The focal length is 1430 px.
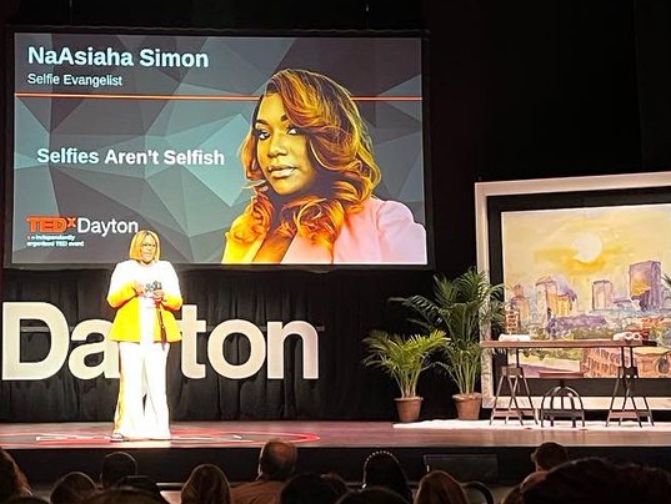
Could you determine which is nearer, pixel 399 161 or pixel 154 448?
pixel 154 448

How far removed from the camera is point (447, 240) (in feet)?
40.8

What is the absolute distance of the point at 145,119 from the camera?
11.5 metres

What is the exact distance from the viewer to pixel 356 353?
12223mm

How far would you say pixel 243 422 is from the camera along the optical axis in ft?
38.9

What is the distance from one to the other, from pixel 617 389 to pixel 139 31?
4.74 m

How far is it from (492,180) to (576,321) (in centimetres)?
141

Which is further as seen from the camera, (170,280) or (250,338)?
(250,338)

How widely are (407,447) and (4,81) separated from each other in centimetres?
515

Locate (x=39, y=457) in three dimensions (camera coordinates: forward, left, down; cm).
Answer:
(808, 168, 117)

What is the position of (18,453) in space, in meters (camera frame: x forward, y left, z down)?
(8.23, 1.84, 1.18)

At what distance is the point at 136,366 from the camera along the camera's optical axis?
9333 mm

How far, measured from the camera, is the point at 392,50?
12.0 metres

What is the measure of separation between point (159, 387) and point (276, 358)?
275 centimetres

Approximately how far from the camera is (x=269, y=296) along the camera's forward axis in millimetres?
12133

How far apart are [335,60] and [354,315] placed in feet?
7.09

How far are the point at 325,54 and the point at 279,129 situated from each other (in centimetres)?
75

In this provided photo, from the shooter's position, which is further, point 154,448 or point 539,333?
point 539,333

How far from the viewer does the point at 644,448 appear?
331 inches

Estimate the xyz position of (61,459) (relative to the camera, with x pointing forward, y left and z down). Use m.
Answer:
(8.05, 1.55, 1.18)

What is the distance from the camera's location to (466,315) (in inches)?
464
